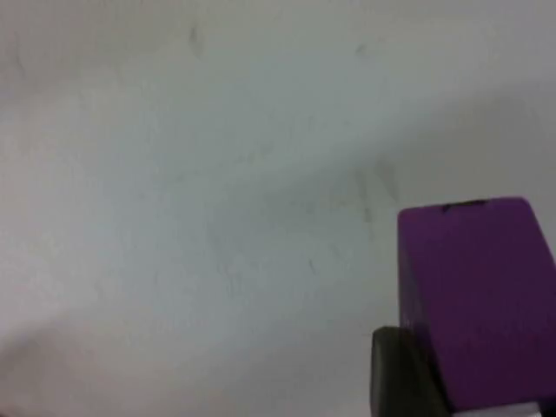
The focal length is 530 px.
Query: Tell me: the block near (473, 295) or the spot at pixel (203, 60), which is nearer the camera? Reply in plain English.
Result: From the camera's viewpoint, the closer of the block near (473, 295) and the spot at pixel (203, 60) is the block near (473, 295).
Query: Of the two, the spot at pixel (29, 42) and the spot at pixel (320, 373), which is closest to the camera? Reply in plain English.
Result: Of the spot at pixel (29, 42) and the spot at pixel (320, 373), nearest the camera position is the spot at pixel (29, 42).
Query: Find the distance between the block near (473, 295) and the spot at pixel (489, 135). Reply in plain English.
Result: Measured in 3D, the distance from the block near (473, 295) to the spot at pixel (489, 135) is 145 mm.
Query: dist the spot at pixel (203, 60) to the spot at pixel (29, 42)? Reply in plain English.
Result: The straight-line distance between the spot at pixel (203, 60) and the spot at pixel (29, 42) is 60 mm.
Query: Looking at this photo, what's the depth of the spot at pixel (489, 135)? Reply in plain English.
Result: The camera is separated from the spot at pixel (489, 135) by 225 mm.
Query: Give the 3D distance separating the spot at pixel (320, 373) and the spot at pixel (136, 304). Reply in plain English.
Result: The spot at pixel (320, 373) and the spot at pixel (136, 304) sit about 88 mm from each other.
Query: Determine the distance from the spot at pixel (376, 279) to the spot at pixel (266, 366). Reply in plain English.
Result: The straight-line distance between the spot at pixel (376, 279) and the spot at pixel (266, 366) is 63 mm.
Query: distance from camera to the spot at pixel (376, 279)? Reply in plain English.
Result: From the lens, the spot at pixel (376, 279) is about 235 mm away.
